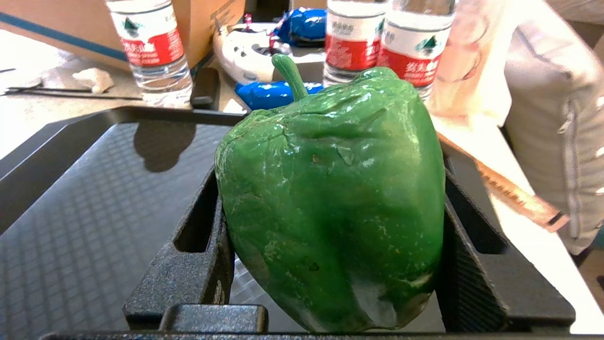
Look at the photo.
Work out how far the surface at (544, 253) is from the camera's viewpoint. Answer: Somewhere near 24.6 cm.
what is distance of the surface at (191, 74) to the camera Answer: Its depth is about 43.4 cm.
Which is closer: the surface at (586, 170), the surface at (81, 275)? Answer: It looks like the surface at (81, 275) is nearer.
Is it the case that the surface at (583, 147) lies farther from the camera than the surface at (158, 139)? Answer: yep
